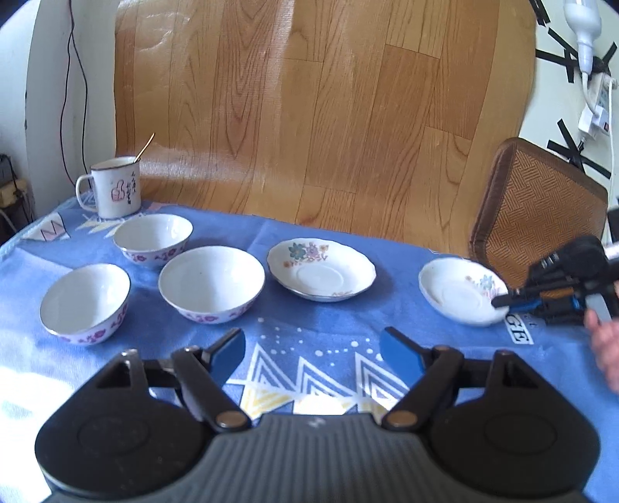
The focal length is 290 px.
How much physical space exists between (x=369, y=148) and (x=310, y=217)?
0.148 meters

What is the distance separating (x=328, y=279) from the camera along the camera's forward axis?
1.027ft

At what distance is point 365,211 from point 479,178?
8.47 inches

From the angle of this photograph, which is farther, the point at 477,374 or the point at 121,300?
the point at 121,300

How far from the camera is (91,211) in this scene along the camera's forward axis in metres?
0.351

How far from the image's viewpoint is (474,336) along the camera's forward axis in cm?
26.4

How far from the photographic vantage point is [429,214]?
47.2 centimetres

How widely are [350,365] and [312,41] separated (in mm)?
442

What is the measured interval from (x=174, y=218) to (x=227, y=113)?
227 millimetres

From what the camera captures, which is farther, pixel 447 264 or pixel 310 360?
pixel 447 264

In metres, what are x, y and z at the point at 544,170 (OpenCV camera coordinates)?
(0.408, -0.170, 0.375)

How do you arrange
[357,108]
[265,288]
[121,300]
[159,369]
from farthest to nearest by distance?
[357,108]
[265,288]
[121,300]
[159,369]

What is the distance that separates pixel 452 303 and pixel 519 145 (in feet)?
1.072

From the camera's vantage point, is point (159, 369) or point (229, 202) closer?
point (159, 369)

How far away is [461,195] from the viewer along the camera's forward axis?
453 mm

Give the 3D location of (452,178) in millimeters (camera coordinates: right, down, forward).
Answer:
(232, -149, 440)

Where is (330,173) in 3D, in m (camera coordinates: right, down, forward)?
(0.022, -0.153, 0.460)

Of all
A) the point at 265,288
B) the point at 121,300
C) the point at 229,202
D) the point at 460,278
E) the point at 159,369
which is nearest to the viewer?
the point at 159,369

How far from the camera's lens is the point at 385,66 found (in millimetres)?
354

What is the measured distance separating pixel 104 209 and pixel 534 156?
2.368ft

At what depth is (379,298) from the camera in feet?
0.985

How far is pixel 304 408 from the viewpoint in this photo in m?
0.180

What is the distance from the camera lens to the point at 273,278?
0.296 meters
